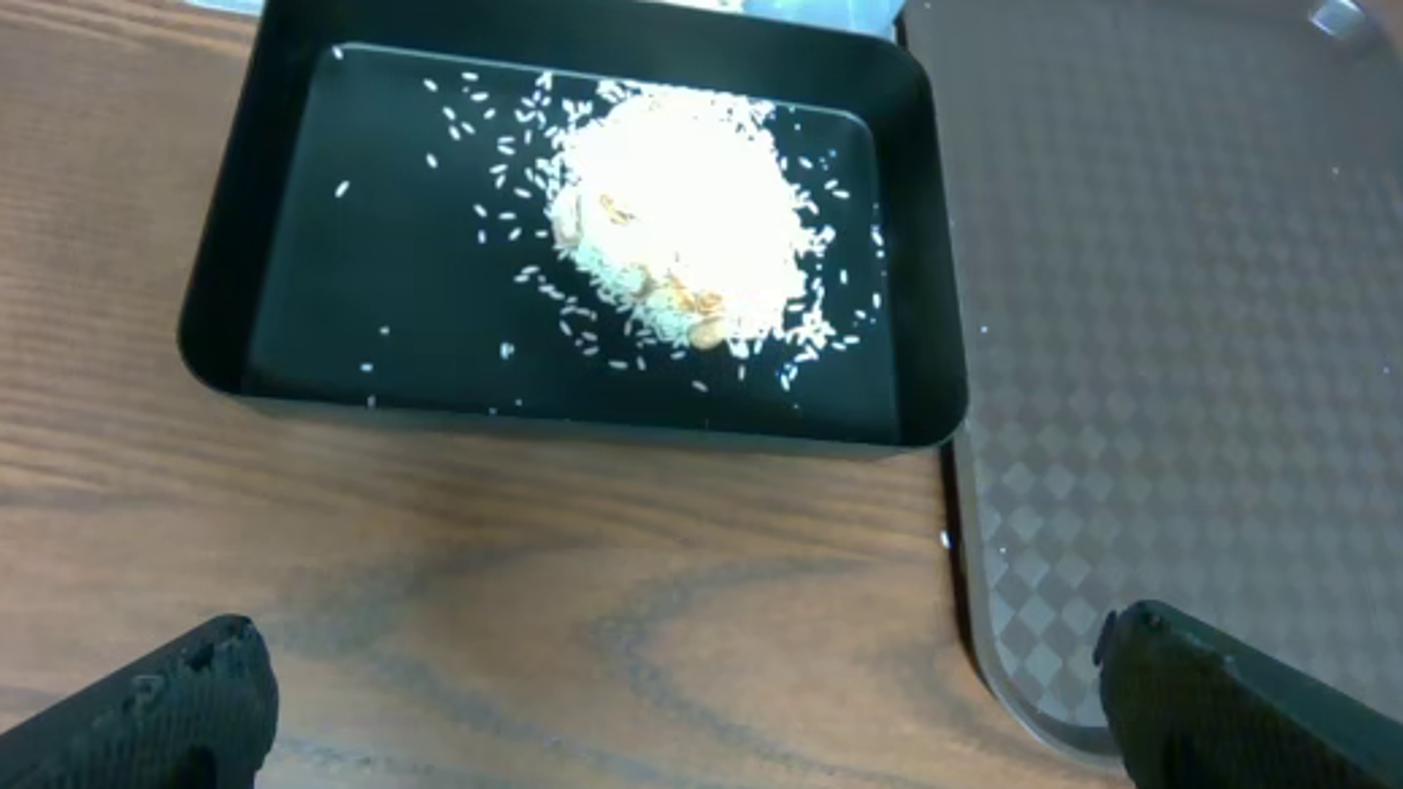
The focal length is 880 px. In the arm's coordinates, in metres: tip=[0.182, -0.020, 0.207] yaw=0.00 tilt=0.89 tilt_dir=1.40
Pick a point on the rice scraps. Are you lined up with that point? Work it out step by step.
Rice scraps: at (674, 214)
Spot straight below the gripper: (538, 706)
Error right in the picture: about 0.042 m
Error up in the picture: about 0.190 m
Picture right, in the arm's axes = (cos(yaw), sin(yaw)) = (cos(0.00), sin(0.00)) = (1.000, 0.000)
Picture up, in the arm's axes = (-sin(yaw), cos(yaw)) = (0.000, 1.000)
Move = error right * picture right + error up * picture up = 0.042 * (1.000, 0.000) + 0.190 * (0.000, 1.000) = (0.042, 0.190) m
Target = tip + move = (0.182, -0.020) + (0.042, 0.190) = (0.224, 0.170) m
Length of the move = sqrt(0.042^2 + 0.190^2) = 0.195 m
Lined up (within 0.02 m)? 0.195 >= 0.02, so no
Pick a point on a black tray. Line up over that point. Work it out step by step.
Black tray: at (271, 263)
Spot straight below the gripper: (538, 706)
Error right in the picture: about -0.110 m
Error up in the picture: about 0.151 m
Picture right, in the arm's axes = (cos(yaw), sin(yaw)) = (cos(0.00), sin(0.00)) = (1.000, 0.000)
Picture up, in the arm's axes = (-sin(yaw), cos(yaw)) = (0.000, 1.000)
Move = error right * picture right + error up * picture up = -0.110 * (1.000, 0.000) + 0.151 * (0.000, 1.000) = (-0.110, 0.151) m
Target = tip + move = (0.182, -0.020) + (-0.110, 0.151) = (0.072, 0.131) m
Length of the move = sqrt((-0.110)^2 + 0.151^2) = 0.187 m
Lined up to begin with (within 0.02 m)? 0.187 >= 0.02, so no
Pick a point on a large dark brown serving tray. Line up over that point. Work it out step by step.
Large dark brown serving tray: at (1239, 263)
Spot straight below the gripper: (538, 706)
Error right in the picture: about 0.319 m
Error up in the picture: about 0.202 m
Picture right, in the arm's axes = (cos(yaw), sin(yaw)) = (cos(0.00), sin(0.00)) = (1.000, 0.000)
Picture up, in the arm's axes = (-sin(yaw), cos(yaw)) = (0.000, 1.000)
Move = error right * picture right + error up * picture up = 0.319 * (1.000, 0.000) + 0.202 * (0.000, 1.000) = (0.319, 0.202) m
Target = tip + move = (0.182, -0.020) + (0.319, 0.202) = (0.501, 0.182) m
Length of the move = sqrt(0.319^2 + 0.202^2) = 0.378 m
Lined up to begin with (within 0.02 m)? 0.378 >= 0.02, so no
